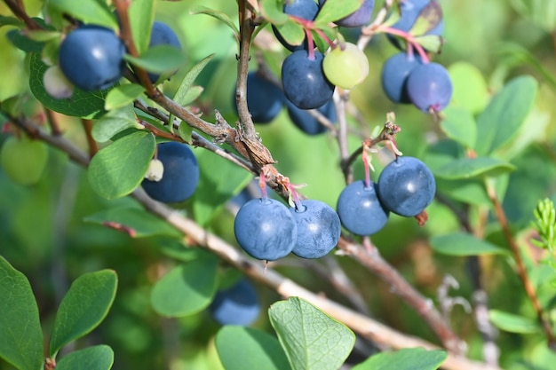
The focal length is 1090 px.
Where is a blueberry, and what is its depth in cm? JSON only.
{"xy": [92, 58], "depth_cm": 14.1}
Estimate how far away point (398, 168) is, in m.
0.172
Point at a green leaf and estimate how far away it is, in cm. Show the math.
Location: (133, 222)
Edges: (85, 217), (180, 232)
Span in pixels = √((180 − 85)² + (232 − 217)²) = 96 px
Actual span ≈ 1.9 cm
Depth = focal length × actual span ÷ span in pixels = 1090 × 1.9 ÷ 96 = 21.6 cm
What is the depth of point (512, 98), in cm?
21.9
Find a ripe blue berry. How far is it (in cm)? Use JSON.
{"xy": [266, 229], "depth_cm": 15.5}
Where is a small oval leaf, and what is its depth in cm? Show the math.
Location: (83, 307)
Edges: (49, 353), (111, 270)
Span in pixels = √((111 − 49)² + (353 − 270)²) = 104 px
Actual span ≈ 1.7 cm
Depth = focal length × actual span ÷ span in pixels = 1090 × 1.7 ÷ 104 = 17.8 cm
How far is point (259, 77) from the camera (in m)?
0.215
